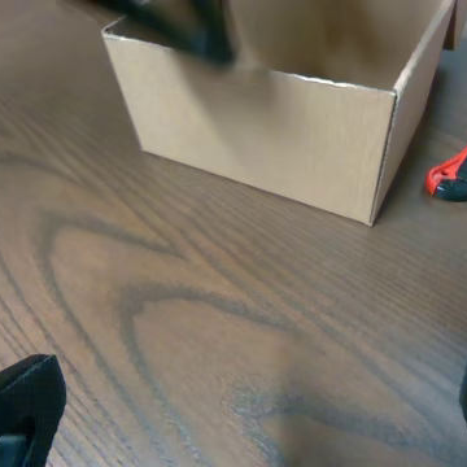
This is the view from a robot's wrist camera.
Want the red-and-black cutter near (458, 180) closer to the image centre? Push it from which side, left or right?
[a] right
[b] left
a

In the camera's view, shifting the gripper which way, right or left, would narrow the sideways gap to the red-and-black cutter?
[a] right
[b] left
a

